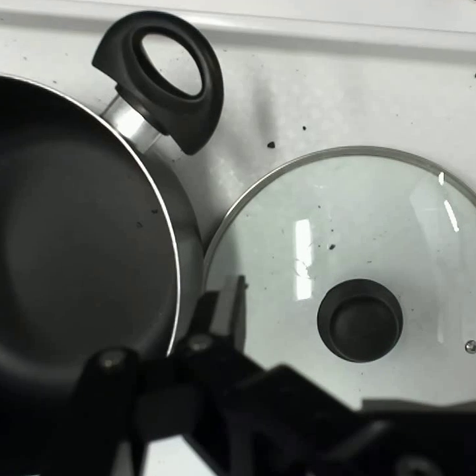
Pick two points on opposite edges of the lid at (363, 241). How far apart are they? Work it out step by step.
Real size: about 19.6 cm
Endpoints: (363, 147), (363, 399)
Size in pixels = 399 - 147 = 252 px
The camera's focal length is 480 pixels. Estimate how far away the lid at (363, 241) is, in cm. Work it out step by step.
Depth = focal length * real size / size in pixels = 480 * 19.6 / 252 = 37.3 cm
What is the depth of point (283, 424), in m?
0.084
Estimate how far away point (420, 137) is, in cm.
36.2
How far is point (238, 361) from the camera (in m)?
0.109
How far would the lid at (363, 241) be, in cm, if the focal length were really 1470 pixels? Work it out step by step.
Depth = focal length * real size / size in pixels = 1470 * 19.6 / 252 = 114.3 cm
